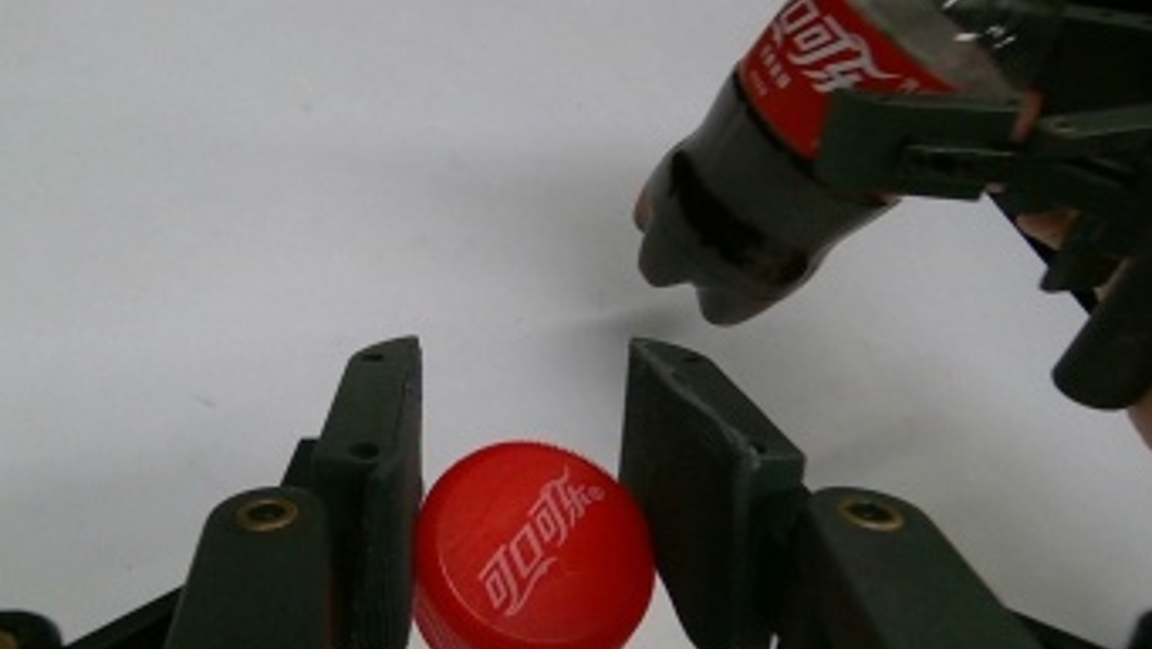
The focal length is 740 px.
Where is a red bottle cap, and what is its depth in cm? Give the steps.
Location: (535, 566)
Endpoints: (415, 564), (652, 575)
Size in pixels = √((652 - 415)² + (575 - 564)²) = 237 px
Physical size ≈ 3.0 cm
Distance from the camera = focal length × physical size / size in pixels = 740 × 3.0 / 237 = 9.4 cm
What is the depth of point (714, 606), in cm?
8.4
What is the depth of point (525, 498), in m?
0.09
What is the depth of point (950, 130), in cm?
16.9
